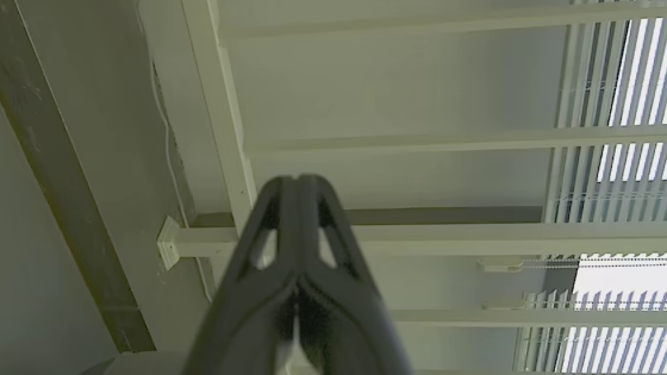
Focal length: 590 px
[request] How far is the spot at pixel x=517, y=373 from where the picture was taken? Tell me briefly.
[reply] Maybe 48.3 inches.
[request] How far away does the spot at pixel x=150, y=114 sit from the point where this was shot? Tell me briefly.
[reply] 38.0 inches.
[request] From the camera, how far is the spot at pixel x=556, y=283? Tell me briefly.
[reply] Roughly 43.8 inches.
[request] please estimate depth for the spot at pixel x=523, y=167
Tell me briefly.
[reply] I'd say 42.2 inches.
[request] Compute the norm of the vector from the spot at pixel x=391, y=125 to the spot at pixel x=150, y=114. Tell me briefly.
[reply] That's roughly 17.1 inches.
